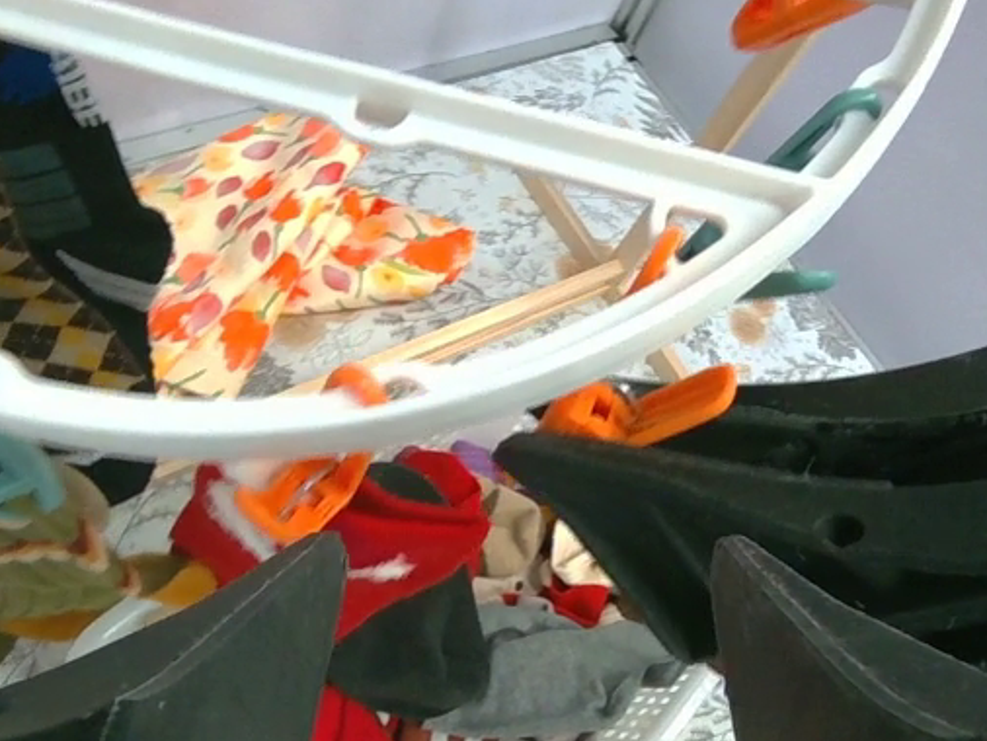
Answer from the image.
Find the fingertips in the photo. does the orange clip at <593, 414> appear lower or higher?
higher

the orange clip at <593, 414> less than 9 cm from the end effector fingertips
yep

